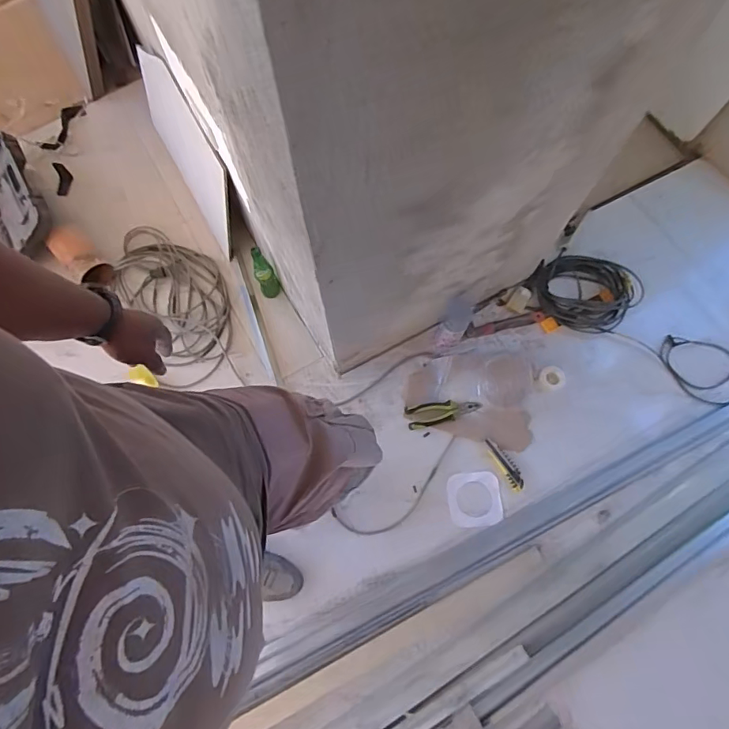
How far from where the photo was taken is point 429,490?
4.361 ft

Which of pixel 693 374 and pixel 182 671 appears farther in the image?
pixel 693 374

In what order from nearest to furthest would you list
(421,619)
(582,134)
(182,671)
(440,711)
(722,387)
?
1. (182,671)
2. (582,134)
3. (440,711)
4. (421,619)
5. (722,387)

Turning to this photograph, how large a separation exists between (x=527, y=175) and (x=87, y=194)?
4.644ft

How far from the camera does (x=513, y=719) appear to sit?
116.6 centimetres

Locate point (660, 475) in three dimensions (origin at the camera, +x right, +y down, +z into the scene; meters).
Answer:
(0.737, 0.274, 1.333)

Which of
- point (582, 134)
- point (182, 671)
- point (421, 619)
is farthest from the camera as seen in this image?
point (421, 619)

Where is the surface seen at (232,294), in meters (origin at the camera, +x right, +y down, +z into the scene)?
(-0.393, -0.209, 1.470)

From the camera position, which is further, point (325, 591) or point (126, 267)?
point (126, 267)

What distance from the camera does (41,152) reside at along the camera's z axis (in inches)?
61.57

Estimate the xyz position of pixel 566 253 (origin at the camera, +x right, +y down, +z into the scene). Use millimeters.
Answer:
(583, -327, 1504)

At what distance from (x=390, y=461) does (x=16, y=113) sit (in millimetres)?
1738

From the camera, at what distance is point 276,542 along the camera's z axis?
1.313m

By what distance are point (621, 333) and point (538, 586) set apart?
71.3cm

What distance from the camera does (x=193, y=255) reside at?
4.929 ft

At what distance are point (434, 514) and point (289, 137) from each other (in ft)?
3.419

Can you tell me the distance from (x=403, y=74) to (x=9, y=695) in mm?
559

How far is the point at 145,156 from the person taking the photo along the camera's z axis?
160.1 centimetres

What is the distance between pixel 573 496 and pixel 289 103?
1187 millimetres

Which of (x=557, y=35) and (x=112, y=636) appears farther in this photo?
(x=557, y=35)

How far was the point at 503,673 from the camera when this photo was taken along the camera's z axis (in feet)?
3.829

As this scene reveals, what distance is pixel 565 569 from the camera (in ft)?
4.110

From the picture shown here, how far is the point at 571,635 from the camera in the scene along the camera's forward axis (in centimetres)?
121.7
